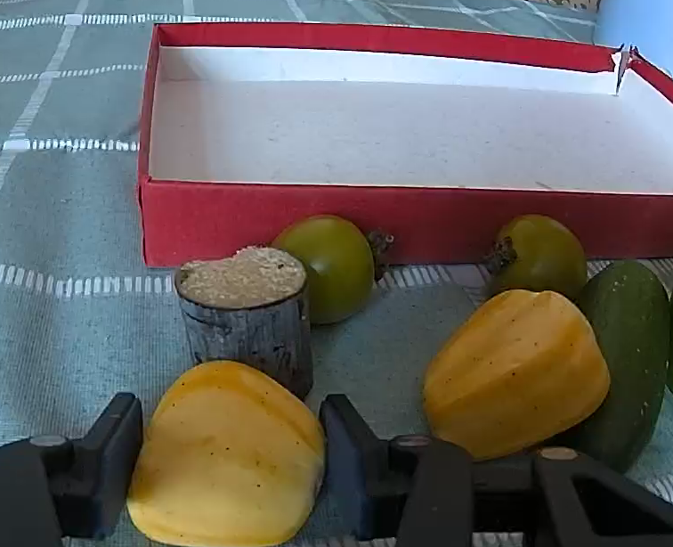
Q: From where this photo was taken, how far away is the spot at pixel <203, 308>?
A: Approx. 0.166m
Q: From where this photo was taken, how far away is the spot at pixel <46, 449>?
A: Approx. 0.096m
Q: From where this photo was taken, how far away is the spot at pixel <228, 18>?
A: Approx. 0.495m
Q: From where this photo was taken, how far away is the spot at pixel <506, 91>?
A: Approx. 0.404m
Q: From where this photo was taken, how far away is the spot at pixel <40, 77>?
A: Approx. 0.361m
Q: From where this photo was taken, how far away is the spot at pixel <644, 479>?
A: Approx. 0.176m
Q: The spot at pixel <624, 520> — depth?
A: Approx. 0.084m
